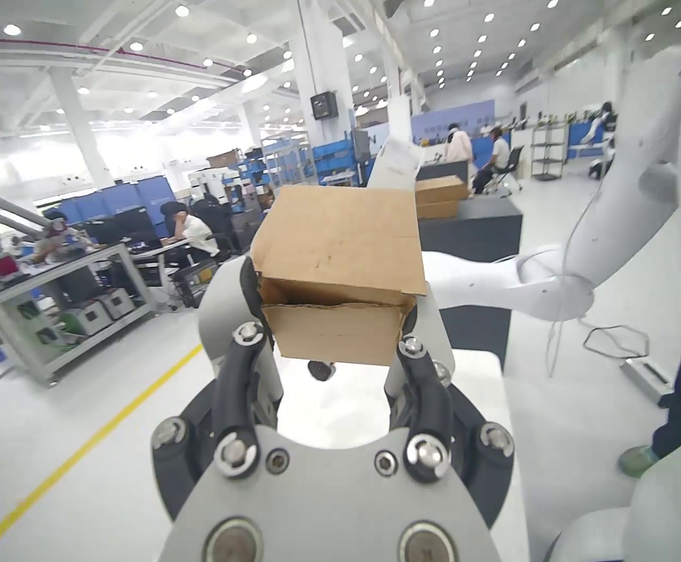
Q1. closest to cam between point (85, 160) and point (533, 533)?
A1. point (533, 533)

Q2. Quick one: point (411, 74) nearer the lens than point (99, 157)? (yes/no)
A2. no

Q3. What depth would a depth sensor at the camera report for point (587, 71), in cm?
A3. 481 cm

